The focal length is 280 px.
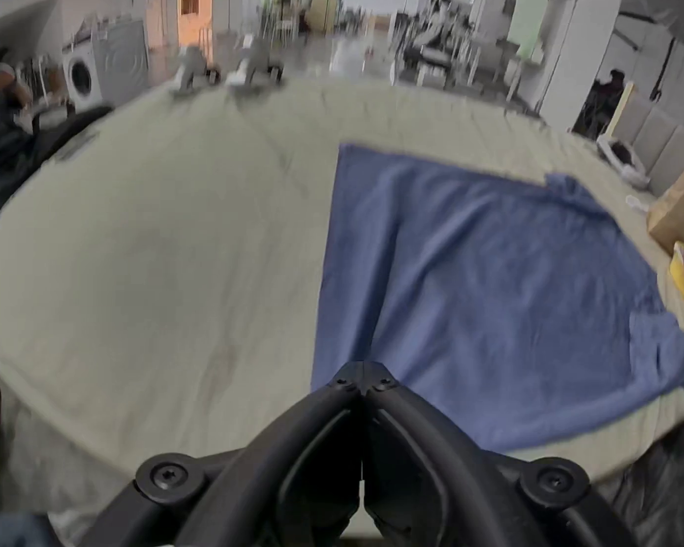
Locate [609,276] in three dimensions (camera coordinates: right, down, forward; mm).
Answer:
(456, 19, 332)

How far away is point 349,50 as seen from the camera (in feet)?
12.562

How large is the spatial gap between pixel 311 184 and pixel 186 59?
2.338 feet

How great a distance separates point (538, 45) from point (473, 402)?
4.264 meters

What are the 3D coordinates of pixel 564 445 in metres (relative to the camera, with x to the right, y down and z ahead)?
(0.220, 0.186, 0.191)

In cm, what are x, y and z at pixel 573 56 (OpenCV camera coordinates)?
(247.3, -229.3, 164.0)

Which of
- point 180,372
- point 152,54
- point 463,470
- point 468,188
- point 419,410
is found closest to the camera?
point 463,470

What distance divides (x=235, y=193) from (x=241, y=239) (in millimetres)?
96

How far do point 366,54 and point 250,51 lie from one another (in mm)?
4336

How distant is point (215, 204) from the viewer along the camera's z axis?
1.150 ft

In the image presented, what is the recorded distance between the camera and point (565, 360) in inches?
9.61

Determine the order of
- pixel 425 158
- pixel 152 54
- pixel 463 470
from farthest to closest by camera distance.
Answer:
pixel 152 54 > pixel 425 158 > pixel 463 470

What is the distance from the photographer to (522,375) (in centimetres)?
23.6

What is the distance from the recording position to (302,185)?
388mm

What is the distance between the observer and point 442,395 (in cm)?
22.4

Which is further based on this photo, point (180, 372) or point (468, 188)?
point (468, 188)

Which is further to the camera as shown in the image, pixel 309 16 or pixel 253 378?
pixel 309 16

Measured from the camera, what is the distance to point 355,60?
338.7cm

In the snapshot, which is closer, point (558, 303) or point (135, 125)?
point (558, 303)

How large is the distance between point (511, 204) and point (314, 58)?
426.8cm

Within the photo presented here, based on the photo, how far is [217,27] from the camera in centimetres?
428.9

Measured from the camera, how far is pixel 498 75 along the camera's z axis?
3.586m

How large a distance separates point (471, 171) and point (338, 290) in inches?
14.40
